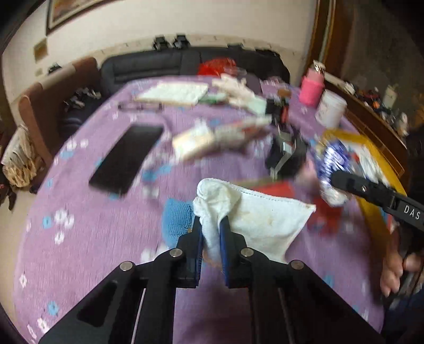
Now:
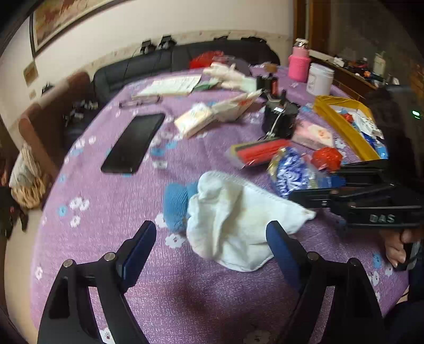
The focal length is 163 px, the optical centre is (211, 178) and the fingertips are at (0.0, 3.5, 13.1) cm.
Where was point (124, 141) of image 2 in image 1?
[117, 155]
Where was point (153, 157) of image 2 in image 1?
[143, 182]
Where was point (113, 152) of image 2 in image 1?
[104, 165]
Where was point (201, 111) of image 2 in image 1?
[203, 136]
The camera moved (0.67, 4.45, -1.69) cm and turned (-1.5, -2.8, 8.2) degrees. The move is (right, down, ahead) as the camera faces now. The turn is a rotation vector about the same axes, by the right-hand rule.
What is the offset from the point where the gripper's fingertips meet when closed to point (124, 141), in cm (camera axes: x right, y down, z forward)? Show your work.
Same point in image 1: (117, 155)
Lens distortion: too large to triangulate
Depth ≈ 26.8 cm
Right of the camera ≈ -16.1 cm
Down from the camera ≈ -6.8 cm
From the fingertips = (right, down, depth) − fingertips = (-16.1, -6.8, 26.8) − (0.0, 3.5, 13.1) = (-16.1, -10.3, 13.7) cm
Between the fingers? no
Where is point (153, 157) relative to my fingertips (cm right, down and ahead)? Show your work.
Same point in image 1: (143, 182)
Lens distortion: small
With the camera's turn undone = (143, 182) rotated by (1.5, 2.8, -8.2) degrees = (153, 187)
Disparity in y = 187 − 157 = 30 px
Pixels from centre = 187 − 178 = 9 px
Depth = (focal length × move down − pixels from centre × move ahead) ÷ disparity = (163 × 4.45 − 9 × (-1.69)) ÷ 30 = (725.35 − (-15.21)) ÷ 30 = 740.56 ÷ 30 = 24.7 cm
Right of the camera ≈ -9.3 cm
Down from the camera ≈ -3.3 cm
From the fingertips = (right, down, depth) − fingertips = (-9.3, -3.3, 24.7) − (0.0, 3.5, 13.1) = (-9.3, -6.8, 11.6) cm
Between the fingers? no
